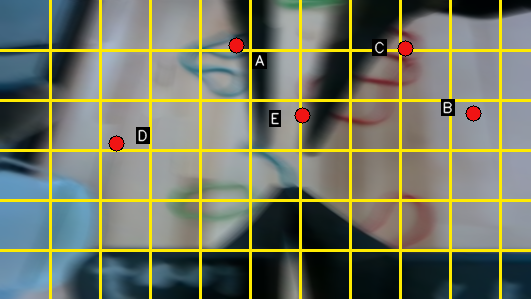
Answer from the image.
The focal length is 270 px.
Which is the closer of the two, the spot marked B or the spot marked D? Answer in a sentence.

The nearer one is the spot marked B.

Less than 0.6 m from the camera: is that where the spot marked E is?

Yes

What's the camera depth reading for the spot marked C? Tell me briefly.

Depth: 0.237 m.

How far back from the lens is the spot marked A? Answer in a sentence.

It's about 0.287 m away.

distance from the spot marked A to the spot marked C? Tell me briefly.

Best guess: 0.165 m.

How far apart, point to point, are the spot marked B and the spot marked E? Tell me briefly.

Looks like 0.133 m.

